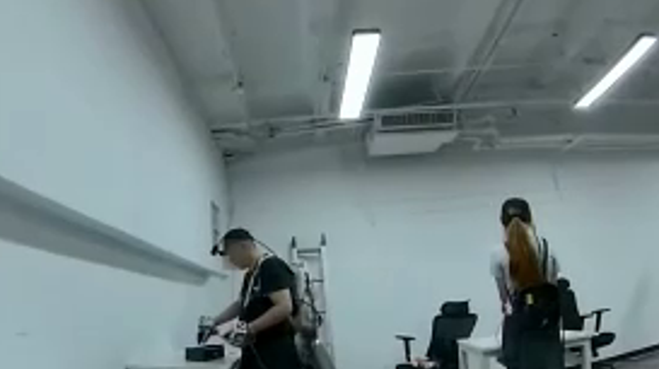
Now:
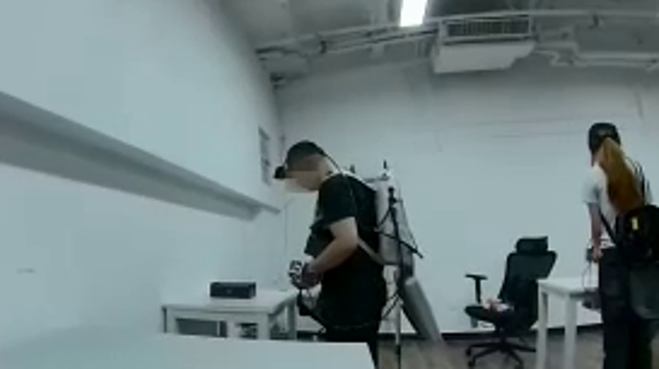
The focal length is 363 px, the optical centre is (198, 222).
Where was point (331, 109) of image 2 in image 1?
[276, 185]
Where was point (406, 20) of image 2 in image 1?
[345, 113]
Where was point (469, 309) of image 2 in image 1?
[399, 367]
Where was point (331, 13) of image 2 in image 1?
[281, 102]
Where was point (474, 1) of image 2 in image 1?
[407, 94]
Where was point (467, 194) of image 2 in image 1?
[395, 263]
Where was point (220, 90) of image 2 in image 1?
[180, 170]
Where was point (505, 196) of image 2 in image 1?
[429, 265]
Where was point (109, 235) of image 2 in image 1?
[84, 302]
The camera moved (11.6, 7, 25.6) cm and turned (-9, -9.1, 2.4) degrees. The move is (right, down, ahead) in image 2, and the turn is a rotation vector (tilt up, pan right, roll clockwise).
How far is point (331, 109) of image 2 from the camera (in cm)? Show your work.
Same point in image 1: (276, 185)
Lens distortion: too large to triangulate
Estimated depth ≈ 368.3 cm
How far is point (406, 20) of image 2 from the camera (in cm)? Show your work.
Same point in image 1: (345, 113)
Lens distortion: too large to triangulate
Estimated depth ≈ 235.4 cm
